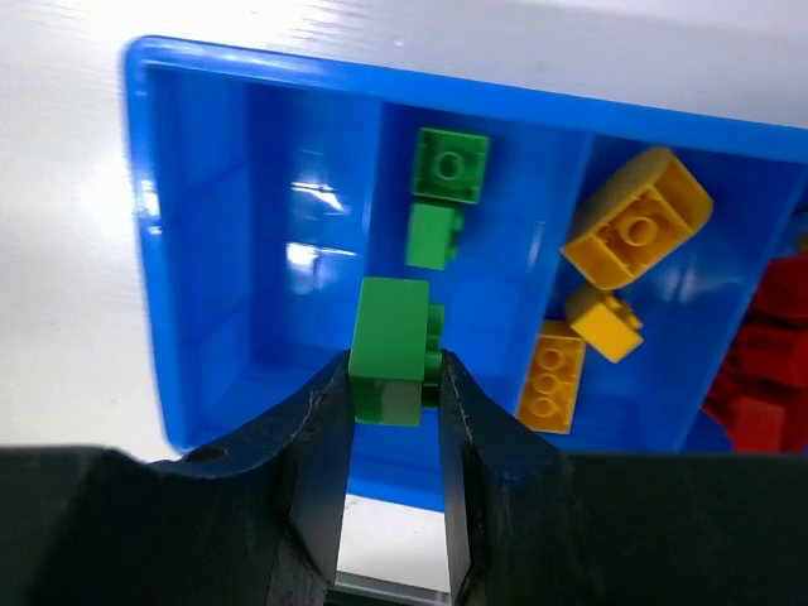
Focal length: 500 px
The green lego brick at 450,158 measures 3.3 centimeters across.
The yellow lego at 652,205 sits 21.4 centimeters from the camera.
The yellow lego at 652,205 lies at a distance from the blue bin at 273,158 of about 19.0 centimeters.
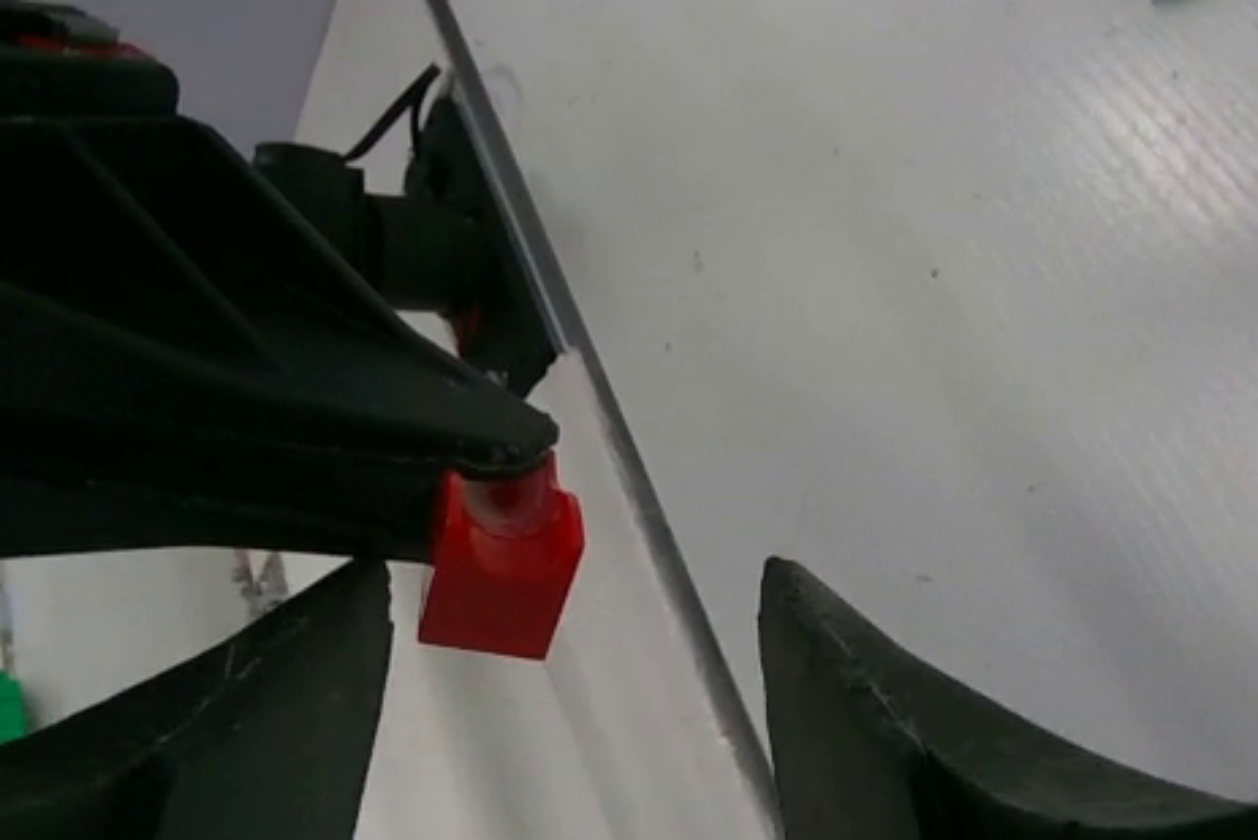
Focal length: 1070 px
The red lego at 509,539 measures 1.8 centimeters across.
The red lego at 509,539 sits 13.3 centimeters from the camera.
